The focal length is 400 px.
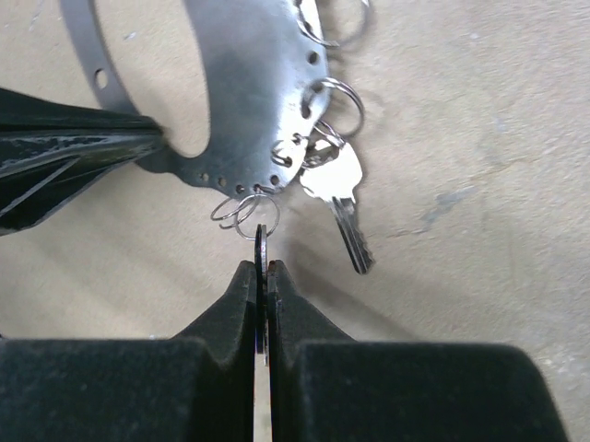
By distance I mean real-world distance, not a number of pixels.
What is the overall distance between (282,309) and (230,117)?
0.096 metres

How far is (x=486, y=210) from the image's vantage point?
5.26 inches

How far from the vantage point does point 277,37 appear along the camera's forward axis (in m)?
0.149

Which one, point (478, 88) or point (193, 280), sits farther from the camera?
point (193, 280)

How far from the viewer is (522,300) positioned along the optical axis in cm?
13.5

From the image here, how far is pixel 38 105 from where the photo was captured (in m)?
0.139

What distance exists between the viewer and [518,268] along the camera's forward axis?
133mm

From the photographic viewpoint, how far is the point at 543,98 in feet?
0.398

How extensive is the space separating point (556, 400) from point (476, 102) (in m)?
0.102

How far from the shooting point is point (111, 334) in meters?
0.226

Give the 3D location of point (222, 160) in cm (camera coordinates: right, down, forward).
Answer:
(-3.1, -2.6, 17.0)

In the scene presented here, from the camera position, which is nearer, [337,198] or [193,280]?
[337,198]

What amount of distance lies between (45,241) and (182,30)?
6.12 inches

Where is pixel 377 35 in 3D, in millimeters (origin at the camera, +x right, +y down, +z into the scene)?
(27, -62, 135)

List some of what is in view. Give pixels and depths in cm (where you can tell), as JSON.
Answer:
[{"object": "silver key", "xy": [339, 180], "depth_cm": 15.1}, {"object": "split ring", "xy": [256, 224]}]

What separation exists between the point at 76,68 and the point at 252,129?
0.104m

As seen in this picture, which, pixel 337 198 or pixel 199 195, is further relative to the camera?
pixel 199 195

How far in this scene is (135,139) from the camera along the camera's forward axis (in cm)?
16.0
